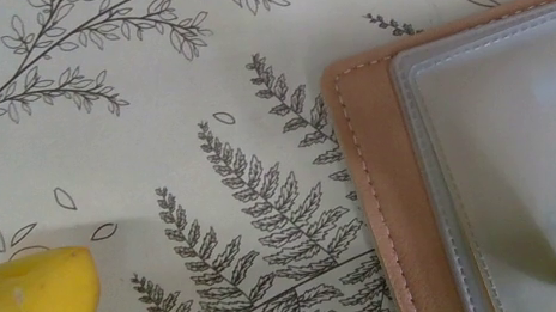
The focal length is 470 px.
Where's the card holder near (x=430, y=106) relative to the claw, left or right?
Right
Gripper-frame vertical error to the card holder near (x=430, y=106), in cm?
Up: 2.3 centimetres
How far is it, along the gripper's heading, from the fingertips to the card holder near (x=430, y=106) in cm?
Approx. 2.5 centimetres
